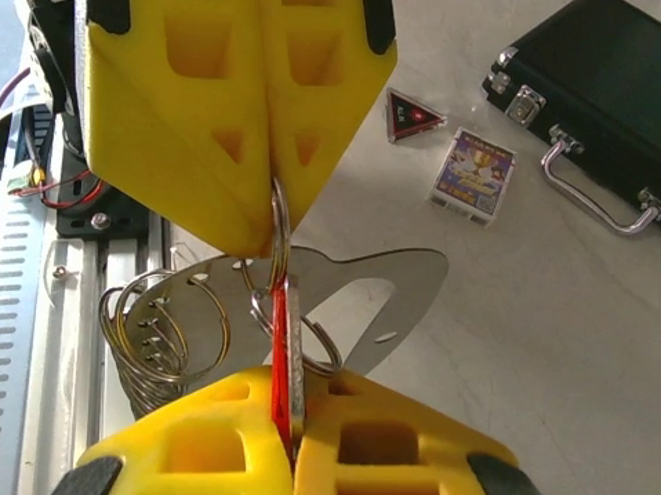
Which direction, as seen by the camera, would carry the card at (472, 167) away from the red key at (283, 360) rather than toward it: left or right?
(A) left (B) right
(B) right
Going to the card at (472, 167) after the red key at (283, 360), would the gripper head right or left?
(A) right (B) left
(A) right
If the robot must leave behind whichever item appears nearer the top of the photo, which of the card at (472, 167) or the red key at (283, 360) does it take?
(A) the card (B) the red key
(B) the red key
